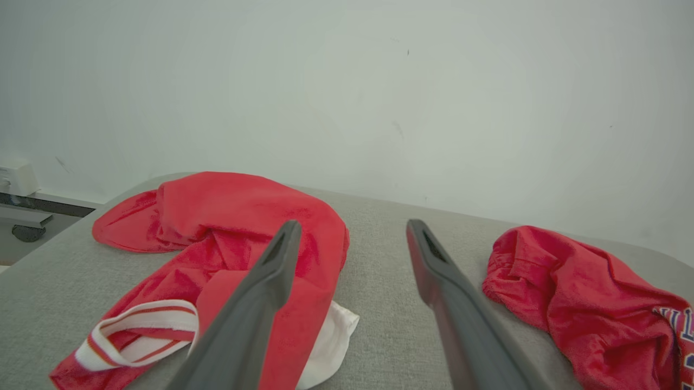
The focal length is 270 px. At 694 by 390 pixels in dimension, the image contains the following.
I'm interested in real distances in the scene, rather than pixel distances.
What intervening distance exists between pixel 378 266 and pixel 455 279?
197 millimetres

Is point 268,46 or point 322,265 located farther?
point 268,46

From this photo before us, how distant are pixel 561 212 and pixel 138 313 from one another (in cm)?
94.6

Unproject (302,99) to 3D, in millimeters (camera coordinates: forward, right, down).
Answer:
(573, -93, -195)

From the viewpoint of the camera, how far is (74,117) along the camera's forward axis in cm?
55.7

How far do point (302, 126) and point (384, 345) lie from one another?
49.4 centimetres

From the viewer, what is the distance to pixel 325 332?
185 millimetres

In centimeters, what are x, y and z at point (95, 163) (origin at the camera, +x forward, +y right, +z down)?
(61.1, -59.7, -6.5)

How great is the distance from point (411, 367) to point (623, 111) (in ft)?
2.66

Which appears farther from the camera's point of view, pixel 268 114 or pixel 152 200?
pixel 268 114

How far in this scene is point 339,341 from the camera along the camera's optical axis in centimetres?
18.4

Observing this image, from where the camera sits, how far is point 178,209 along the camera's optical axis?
21.5 centimetres

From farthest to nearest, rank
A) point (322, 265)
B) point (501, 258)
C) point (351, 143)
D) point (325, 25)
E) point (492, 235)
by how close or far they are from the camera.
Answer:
point (351, 143), point (325, 25), point (492, 235), point (501, 258), point (322, 265)

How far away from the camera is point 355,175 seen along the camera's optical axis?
0.66 metres

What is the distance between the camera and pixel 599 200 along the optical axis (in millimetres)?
735

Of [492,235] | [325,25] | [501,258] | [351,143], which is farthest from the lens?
[351,143]

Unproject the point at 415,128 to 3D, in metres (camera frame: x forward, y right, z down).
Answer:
(0.614, 0.159, -0.142)

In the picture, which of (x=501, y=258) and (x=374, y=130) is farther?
(x=374, y=130)

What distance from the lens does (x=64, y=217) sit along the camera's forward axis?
2.144ft

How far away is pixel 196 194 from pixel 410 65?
49.3 centimetres

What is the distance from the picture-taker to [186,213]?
213 millimetres

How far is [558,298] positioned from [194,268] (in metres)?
0.28

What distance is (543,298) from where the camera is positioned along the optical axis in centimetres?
23.3
